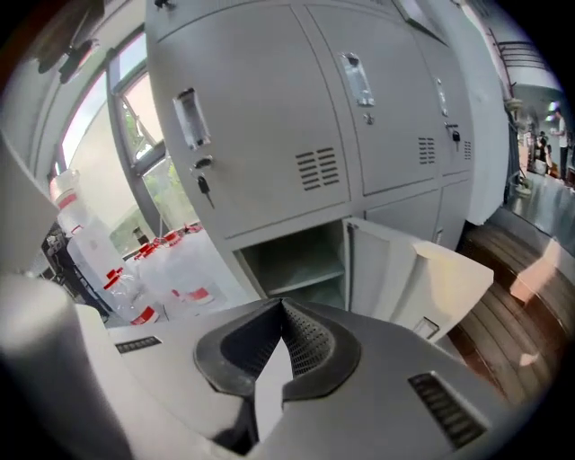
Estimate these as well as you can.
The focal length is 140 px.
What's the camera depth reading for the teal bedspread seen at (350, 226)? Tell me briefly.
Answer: This image doesn't seem to have a teal bedspread in it.
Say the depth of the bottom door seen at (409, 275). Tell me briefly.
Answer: Estimated at 17.0 centimeters.
